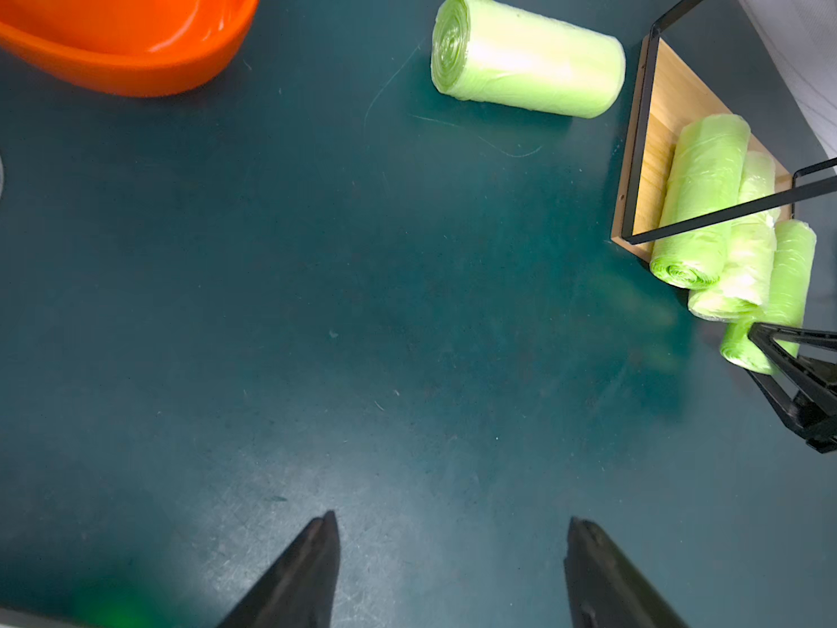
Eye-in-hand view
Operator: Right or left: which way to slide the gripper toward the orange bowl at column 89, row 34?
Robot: left
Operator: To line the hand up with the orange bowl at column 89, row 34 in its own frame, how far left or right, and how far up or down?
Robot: left 0.155 m / up 0.120 m
